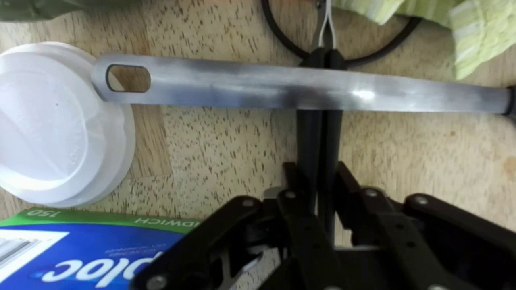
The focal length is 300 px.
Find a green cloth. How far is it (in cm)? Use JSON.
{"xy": [479, 19], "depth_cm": 12.4}
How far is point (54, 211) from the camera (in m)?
0.18
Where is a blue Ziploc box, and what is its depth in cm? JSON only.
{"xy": [70, 250], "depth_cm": 14.7}
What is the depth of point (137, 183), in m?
0.18
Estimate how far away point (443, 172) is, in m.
0.17
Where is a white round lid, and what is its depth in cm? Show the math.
Pixel: (53, 138)
Edge pixels: (52, 59), (52, 201)
Size in pixels = 201 - 59 = 142 px
True size: about 7.4 cm
Depth = focal length * true size / size in pixels = 300 * 7.4 / 142 = 15.6 cm
